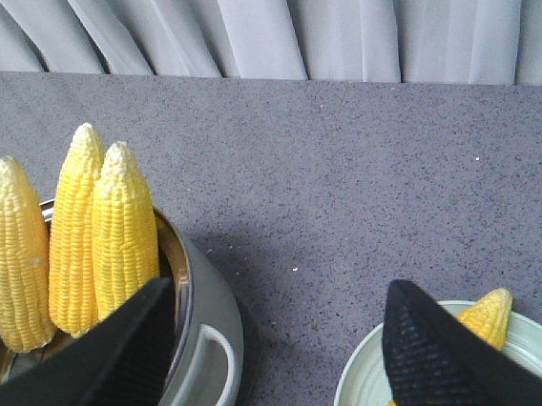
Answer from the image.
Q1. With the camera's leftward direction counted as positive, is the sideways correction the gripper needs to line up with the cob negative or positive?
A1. positive

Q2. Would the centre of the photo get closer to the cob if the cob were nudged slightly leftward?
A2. no

